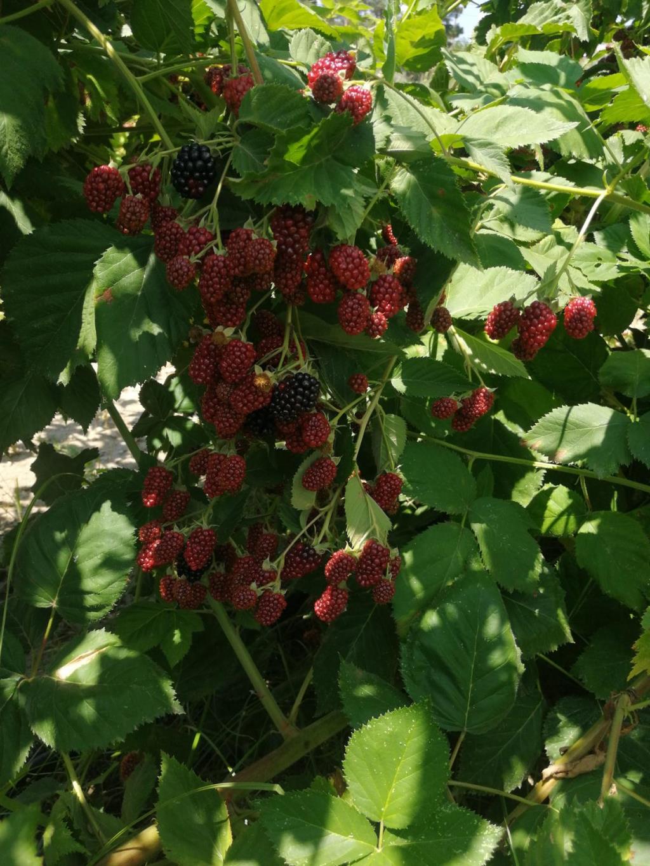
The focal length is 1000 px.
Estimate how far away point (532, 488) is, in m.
0.48
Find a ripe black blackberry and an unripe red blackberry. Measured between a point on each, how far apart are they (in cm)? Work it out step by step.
Ripe black blackberry: pixel (193, 170), depth ~ 35.2 cm
Unripe red blackberry: pixel (534, 330), depth ~ 38.9 cm
Gap across the image ~ 13.8 cm
Depth gap = 38.9 - 35.2 = 3.7 cm
Distance = sqrt(gap across the image**2 + depth gap**2) = sqrt(13.8**2 + 3.7**2) = 14.3 cm
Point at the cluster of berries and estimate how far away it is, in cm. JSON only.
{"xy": [364, 573], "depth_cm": 39.4}
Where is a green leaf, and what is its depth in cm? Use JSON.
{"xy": [135, 314], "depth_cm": 37.3}
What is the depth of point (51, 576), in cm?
44.6
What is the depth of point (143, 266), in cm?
38.2
